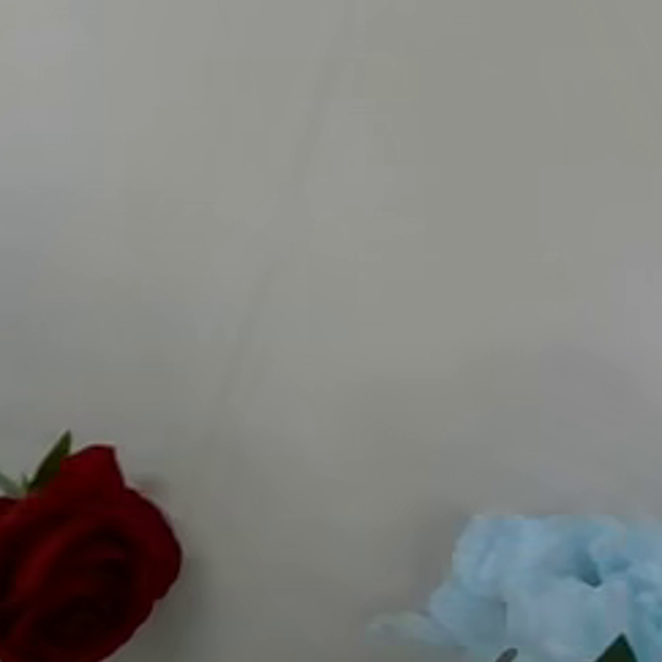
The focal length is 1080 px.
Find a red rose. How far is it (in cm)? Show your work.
Pixel: (58, 578)
Opposite edges: (4, 496), (119, 645)
Size in pixels = √((119 - 4)² + (645 - 496)²) = 188 px
Real size ≈ 7.3 cm
Depth = focal length · real size / size in pixels = 1080 · 7.3 / 188 = 41.9 cm
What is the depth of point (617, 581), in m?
0.332
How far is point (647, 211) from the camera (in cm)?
37.2
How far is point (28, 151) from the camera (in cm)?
47.6
